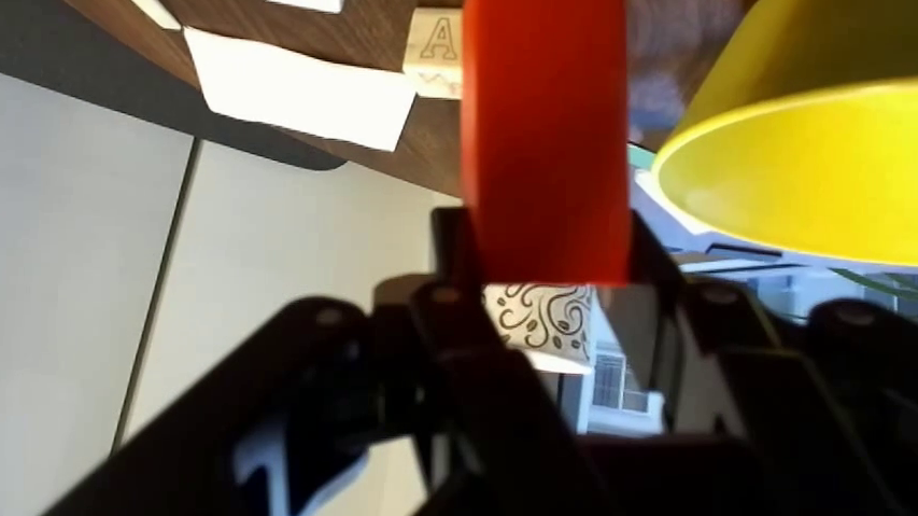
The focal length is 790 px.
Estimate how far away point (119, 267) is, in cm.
164.3
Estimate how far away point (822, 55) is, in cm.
21.3
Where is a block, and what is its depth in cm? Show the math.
Location: (547, 119)
Edges: (462, 129), (627, 126)
Apparent span = √((627 − 462)² + (129 − 126)²) = 165 px
Physical span ≈ 3.1 cm
Depth = focal length × physical span / apparent span = 790 × 3.1 / 165 = 14.8 cm
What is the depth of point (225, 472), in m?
0.088
